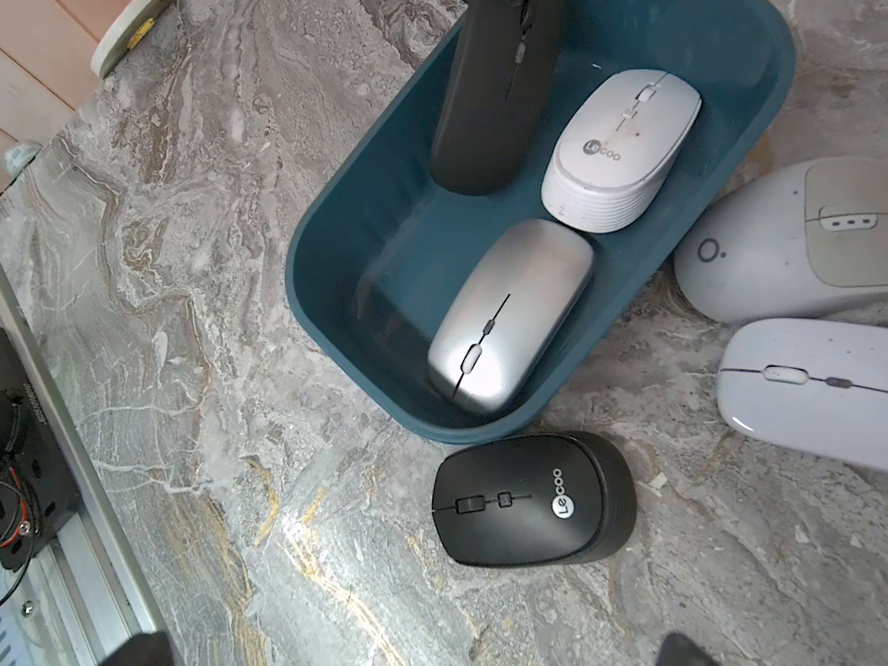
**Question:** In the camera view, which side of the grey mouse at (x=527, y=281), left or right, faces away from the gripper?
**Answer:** right

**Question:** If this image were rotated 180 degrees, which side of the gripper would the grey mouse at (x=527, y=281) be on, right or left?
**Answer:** left

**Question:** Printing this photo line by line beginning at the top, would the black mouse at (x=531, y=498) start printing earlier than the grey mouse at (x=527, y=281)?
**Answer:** no

